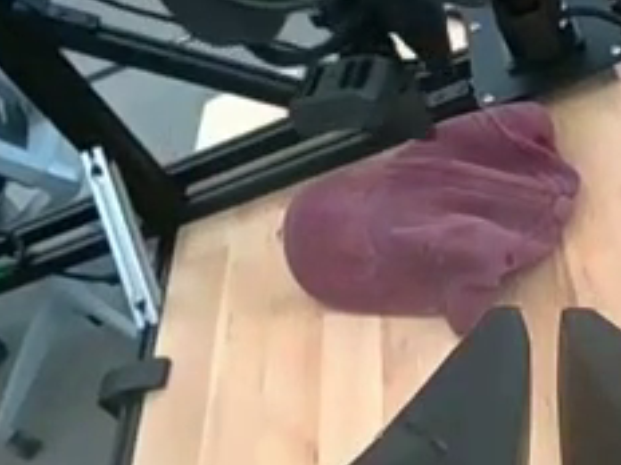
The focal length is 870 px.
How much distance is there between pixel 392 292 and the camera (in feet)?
1.98

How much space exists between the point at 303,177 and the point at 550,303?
290mm

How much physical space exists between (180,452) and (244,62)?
1.002ft

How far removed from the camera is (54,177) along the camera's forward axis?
176.4 cm

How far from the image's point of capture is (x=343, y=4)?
448 millimetres

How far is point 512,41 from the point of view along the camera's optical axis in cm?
68.0

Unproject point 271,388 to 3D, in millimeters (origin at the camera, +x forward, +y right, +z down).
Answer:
(629, -24, 110)

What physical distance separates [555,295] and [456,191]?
10.5 cm

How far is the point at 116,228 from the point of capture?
761mm

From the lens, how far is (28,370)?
2187mm

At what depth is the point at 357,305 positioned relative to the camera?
0.63 metres

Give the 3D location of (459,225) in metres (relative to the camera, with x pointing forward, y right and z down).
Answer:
(0.577, 0.101, -0.005)

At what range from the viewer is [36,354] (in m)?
2.21

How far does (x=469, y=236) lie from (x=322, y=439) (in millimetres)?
164

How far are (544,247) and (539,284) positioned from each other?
26 mm

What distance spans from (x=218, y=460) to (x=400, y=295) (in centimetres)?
16.6

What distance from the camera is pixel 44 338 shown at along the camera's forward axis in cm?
225.7

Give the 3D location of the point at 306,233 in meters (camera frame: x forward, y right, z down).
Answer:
(0.657, 0.000, 0.001)
